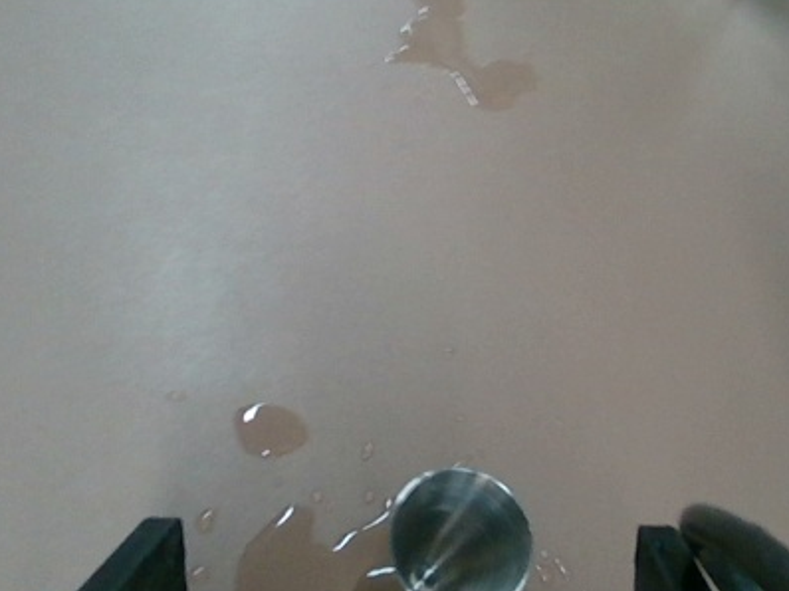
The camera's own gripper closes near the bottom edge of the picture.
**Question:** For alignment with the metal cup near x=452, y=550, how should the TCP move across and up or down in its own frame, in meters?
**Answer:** You'd move 0.008 meters right and 0.043 meters down.

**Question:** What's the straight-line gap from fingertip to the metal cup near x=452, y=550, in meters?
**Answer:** Close to 0.107 meters.

